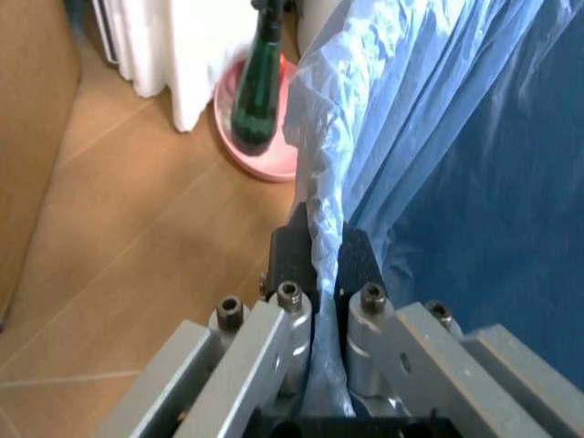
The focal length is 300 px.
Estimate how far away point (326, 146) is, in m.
0.10
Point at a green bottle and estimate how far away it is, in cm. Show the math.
Position in the image: (254, 113)
Opposite edges: (241, 75), (279, 78)
Size in the image = √((279 - 241)² + (78 - 75)²) = 38 px
Real size ≈ 5.6 cm
Distance = focal length × real size / size in the image = 300 × 5.6 / 38 = 44.2 cm
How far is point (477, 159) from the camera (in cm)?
20.9
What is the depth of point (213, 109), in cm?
52.5
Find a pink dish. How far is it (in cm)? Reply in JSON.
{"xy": [275, 166], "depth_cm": 51.7}
